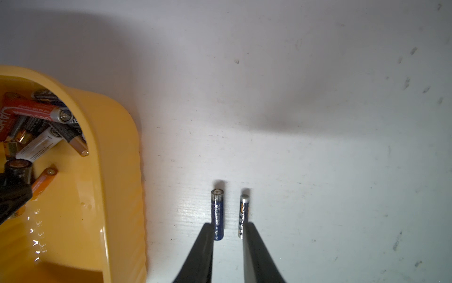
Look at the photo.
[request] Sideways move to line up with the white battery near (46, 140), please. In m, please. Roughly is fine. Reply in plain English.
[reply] With respect to the gripper tips, the lateral displacement of the white battery near (46, 140) is 0.17 meters left.
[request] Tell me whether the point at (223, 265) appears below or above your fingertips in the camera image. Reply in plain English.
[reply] In the camera image, the point at (223, 265) is below the fingertips.
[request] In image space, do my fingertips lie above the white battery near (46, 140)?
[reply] No.
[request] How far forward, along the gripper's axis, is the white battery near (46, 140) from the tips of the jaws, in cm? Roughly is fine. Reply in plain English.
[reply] Projected onto the approach axis, the distance from the fingertips to the white battery near (46, 140) comes to 7 centimeters.
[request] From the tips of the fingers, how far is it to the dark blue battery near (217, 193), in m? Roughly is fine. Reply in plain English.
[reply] The distance from the fingertips to the dark blue battery near (217, 193) is 0.06 meters.
